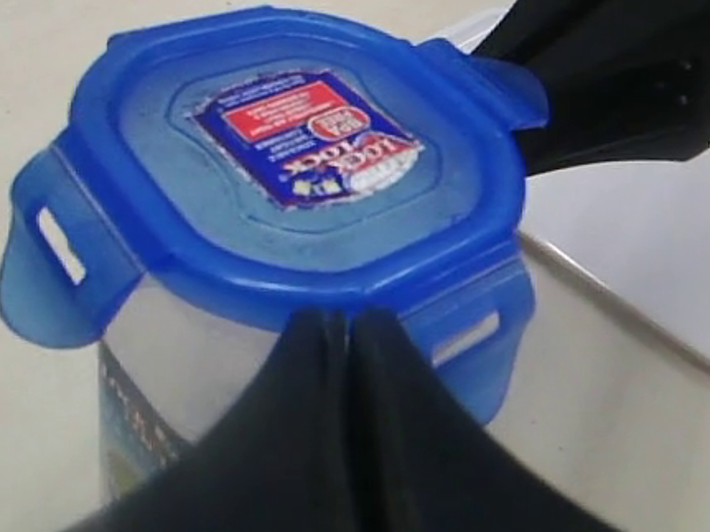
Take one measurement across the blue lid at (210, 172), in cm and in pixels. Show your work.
Physical size ≈ 9.4 cm
Edge pixels: (14, 189), (516, 148)
Size in the image = √((516 - 14)² + (189 - 148)²) = 504 px
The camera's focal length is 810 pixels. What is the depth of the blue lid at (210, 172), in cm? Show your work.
Distance from the camera = focal length × physical size / size in the image = 810 × 9.4 / 504 = 15.1 cm
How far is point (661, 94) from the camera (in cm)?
22.2
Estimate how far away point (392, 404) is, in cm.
8.7
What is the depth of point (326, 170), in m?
0.149
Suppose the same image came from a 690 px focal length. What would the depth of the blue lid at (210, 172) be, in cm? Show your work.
Distance from the camera = focal length × physical size / size in the image = 690 × 9.4 / 504 = 12.9 cm
